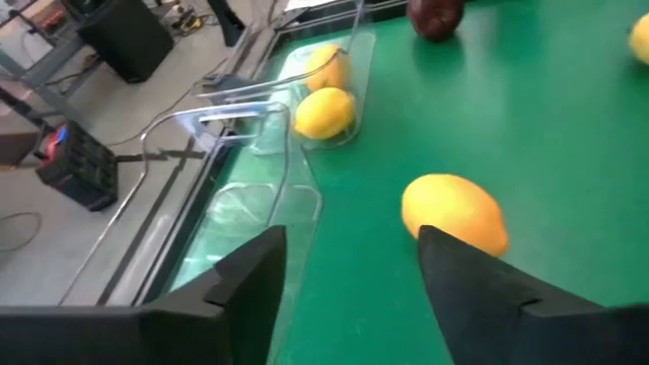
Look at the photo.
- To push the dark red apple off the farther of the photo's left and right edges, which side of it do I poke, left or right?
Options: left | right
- right
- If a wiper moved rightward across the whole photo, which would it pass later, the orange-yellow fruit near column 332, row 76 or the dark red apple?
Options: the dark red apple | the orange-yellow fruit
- the dark red apple
